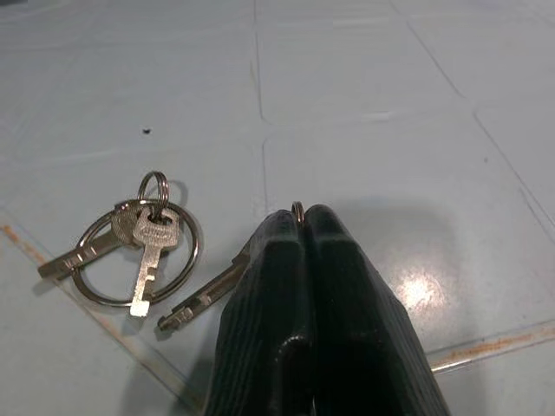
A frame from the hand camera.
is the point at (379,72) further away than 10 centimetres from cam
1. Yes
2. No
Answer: 1
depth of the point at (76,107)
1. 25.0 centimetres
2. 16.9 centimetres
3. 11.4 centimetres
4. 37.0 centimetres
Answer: 2
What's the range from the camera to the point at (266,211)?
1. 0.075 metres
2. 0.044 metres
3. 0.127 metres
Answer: 3
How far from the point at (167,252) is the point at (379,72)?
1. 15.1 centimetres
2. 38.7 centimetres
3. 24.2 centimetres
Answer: 1
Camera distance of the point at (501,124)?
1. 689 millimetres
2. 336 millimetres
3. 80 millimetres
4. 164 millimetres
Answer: 4
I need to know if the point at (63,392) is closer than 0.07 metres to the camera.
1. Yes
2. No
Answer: 2
